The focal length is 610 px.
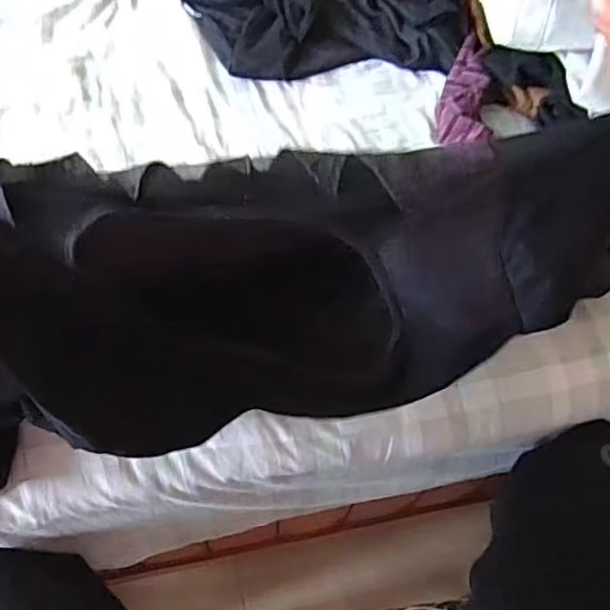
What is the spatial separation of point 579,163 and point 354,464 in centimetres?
33.0

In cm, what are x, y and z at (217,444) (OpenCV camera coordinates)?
(-8.1, 13.0, 53.0)

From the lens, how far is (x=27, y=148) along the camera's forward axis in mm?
684

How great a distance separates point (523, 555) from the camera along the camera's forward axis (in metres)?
0.573

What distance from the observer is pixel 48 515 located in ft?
1.681

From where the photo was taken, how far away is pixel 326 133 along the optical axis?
0.722 metres

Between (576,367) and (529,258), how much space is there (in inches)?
10.88

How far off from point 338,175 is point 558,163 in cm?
12.1

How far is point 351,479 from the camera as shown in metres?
0.612

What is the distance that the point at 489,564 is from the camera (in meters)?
0.576

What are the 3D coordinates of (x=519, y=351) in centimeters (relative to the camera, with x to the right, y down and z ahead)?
(19.4, 5.1, 58.6)

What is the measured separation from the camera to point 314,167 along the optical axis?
0.339 m

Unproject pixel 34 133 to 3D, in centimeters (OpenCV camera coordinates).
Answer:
(-31.3, -18.7, 69.7)

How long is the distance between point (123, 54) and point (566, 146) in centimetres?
60.8

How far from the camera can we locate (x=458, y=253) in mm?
360

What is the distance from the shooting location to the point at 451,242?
35.7 centimetres
